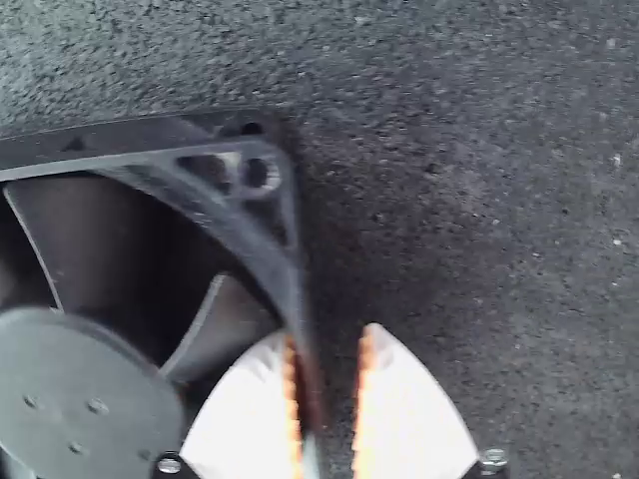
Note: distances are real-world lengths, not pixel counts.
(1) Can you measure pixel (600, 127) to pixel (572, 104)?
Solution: About 0.8 centimeters.
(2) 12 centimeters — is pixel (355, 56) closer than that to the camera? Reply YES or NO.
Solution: YES.
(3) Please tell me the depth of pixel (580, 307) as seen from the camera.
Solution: About 11.0 centimeters.
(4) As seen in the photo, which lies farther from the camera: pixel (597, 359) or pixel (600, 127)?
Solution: Pixel (597, 359).
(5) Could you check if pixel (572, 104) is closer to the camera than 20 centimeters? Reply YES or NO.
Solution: YES.
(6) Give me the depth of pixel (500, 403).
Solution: About 12.2 centimeters.
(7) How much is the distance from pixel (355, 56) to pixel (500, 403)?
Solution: About 8.5 centimeters.
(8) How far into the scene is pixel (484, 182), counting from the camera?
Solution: About 10.2 centimeters.
